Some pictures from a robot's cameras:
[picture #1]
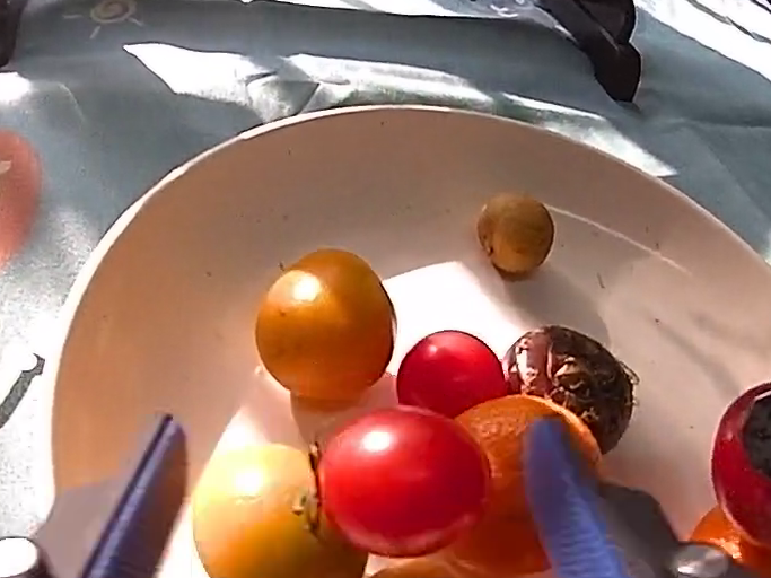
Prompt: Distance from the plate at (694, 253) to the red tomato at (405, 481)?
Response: 182 mm.

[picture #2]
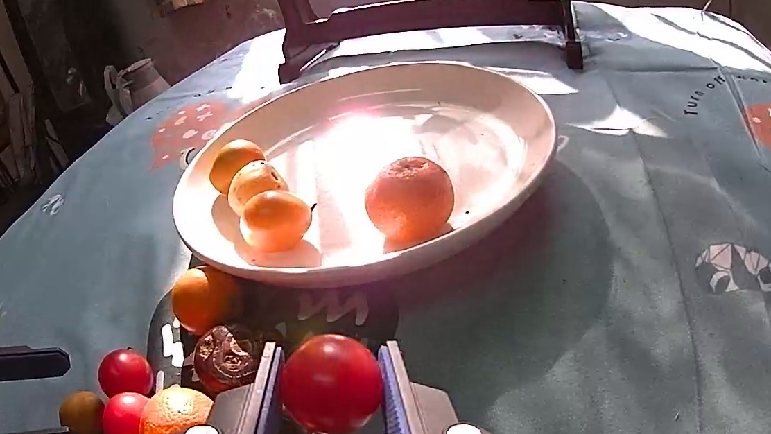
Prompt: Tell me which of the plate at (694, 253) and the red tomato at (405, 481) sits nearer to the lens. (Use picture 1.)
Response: The red tomato.

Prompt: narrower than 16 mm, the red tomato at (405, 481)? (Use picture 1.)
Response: No.

